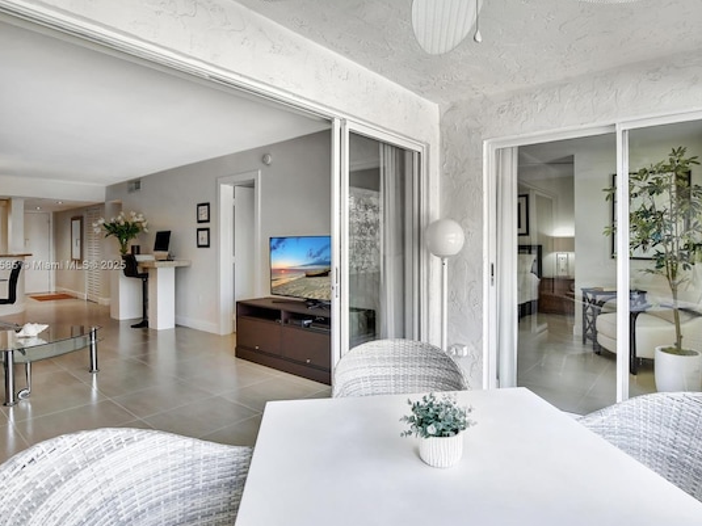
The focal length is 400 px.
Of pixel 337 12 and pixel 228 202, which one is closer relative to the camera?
pixel 337 12

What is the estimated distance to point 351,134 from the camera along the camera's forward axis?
288 centimetres

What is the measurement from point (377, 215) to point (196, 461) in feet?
7.71

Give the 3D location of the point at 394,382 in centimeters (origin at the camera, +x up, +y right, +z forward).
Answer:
(-57, 21, 189)

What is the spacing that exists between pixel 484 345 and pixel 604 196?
1.48 m

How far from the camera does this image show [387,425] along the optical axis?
1209mm

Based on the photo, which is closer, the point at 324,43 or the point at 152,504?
the point at 152,504

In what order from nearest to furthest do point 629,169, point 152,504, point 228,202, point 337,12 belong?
1. point 152,504
2. point 337,12
3. point 629,169
4. point 228,202

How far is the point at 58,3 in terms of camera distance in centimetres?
159

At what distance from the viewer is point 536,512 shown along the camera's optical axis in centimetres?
78

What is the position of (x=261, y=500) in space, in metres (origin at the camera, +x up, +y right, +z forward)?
(-0.50, -0.19, 0.86)

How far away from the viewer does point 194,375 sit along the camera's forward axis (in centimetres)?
414

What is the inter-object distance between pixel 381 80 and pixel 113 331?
554cm

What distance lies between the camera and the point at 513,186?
328 centimetres

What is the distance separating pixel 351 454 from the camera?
104cm

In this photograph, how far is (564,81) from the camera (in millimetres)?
2862

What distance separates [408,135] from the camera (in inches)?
130

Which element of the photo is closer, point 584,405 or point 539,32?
point 539,32

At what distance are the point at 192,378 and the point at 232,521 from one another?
3.19 meters

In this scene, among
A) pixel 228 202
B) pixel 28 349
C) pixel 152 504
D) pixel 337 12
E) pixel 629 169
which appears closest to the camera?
pixel 152 504

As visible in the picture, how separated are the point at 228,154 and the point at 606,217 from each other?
4.67 metres

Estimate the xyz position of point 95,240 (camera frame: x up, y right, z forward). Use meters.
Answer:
(0.50, -5.77, 9.54)

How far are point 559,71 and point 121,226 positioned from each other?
6.81 metres
